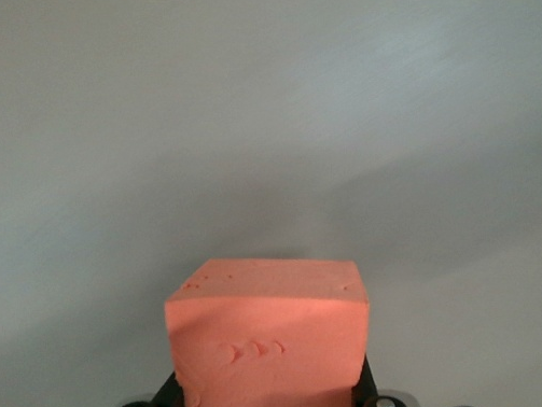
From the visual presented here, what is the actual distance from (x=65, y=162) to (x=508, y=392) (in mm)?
326

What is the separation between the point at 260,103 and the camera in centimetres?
25.0

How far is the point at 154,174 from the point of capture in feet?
0.851

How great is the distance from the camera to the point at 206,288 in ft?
0.434

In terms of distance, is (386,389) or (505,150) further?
(386,389)

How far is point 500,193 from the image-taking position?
25.1 cm

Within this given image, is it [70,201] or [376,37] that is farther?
[70,201]

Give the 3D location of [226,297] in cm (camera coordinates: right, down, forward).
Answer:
(-1.2, 2.7, 12.0)

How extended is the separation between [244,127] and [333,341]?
0.163 m

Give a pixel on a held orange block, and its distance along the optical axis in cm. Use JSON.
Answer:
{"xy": [268, 369], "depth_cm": 12.0}

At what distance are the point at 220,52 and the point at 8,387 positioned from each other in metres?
0.258

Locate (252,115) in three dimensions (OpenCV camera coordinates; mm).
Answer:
(-11, -52, 251)

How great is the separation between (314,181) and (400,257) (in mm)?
74

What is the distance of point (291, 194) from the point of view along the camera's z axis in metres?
0.257

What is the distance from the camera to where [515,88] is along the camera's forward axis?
24.1 cm

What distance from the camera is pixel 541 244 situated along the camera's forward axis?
0.254 m

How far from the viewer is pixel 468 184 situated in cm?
25.1
